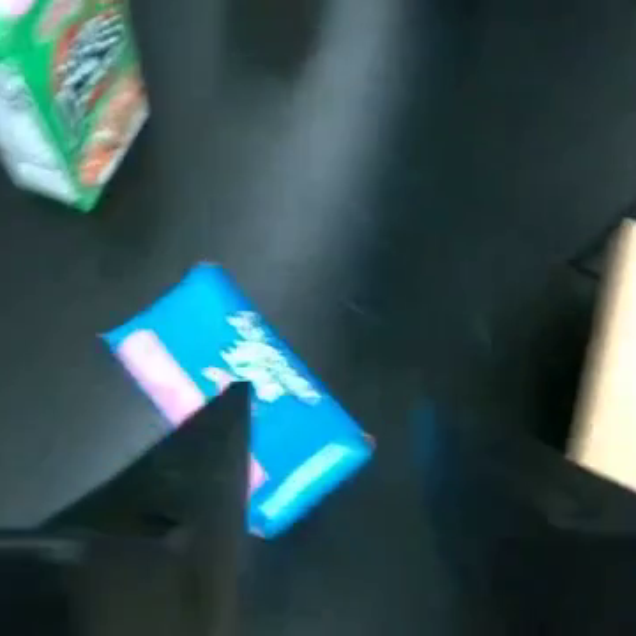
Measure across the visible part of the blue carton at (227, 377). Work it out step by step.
True size ≈ 7.3 cm
Opposite edges: (164, 295), (320, 498)
Apparent size = √((320 − 164)² + (498 − 295)²) = 256 px
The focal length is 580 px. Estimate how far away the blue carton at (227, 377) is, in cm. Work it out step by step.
Depth = focal length × true size / apparent size = 580 × 7.3 / 256 = 16.5 cm
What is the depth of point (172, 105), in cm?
35.7
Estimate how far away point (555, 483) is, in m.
0.067
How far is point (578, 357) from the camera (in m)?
0.313
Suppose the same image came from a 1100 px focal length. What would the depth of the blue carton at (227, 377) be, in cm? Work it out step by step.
Depth = focal length × true size / apparent size = 1100 × 7.3 / 256 = 31.4 cm
